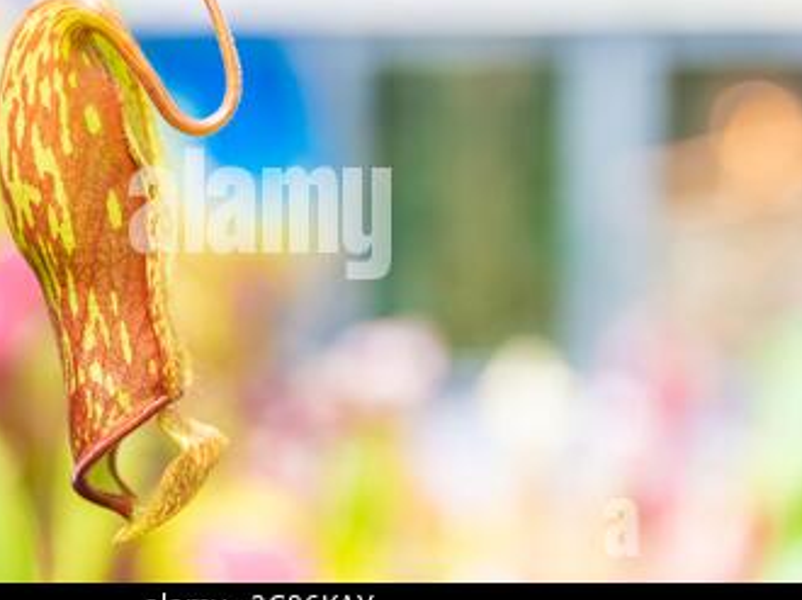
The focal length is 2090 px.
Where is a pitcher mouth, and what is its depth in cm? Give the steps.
Location: (110, 453)
Edge pixels: (91, 501), (164, 394)
Size in pixels = √((164 − 91)² + (501 − 394)²) = 130 px
True size ≈ 2.7 cm
Depth = focal length × true size / size in pixels = 2090 × 2.7 / 130 = 43.4 cm
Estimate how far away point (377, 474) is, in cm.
51.6
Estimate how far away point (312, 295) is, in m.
0.533
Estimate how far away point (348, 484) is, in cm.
51.2
